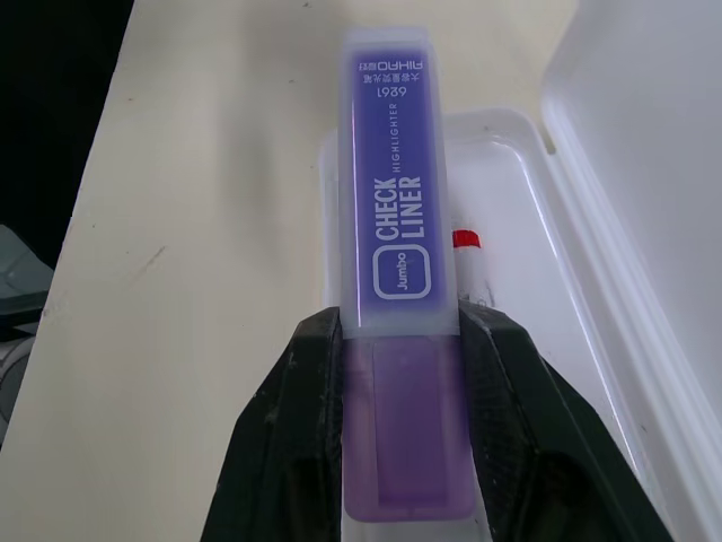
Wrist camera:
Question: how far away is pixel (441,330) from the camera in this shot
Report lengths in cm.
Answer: 8.8 centimetres.

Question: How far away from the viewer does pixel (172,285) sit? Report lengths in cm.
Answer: 17.3 centimetres.

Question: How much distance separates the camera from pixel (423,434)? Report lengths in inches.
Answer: 3.4 inches.

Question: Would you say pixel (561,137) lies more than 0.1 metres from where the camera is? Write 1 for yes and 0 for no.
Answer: 1

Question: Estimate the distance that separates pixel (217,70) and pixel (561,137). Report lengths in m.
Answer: 0.180 metres.

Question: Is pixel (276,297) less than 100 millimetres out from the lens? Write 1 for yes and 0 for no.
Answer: 0

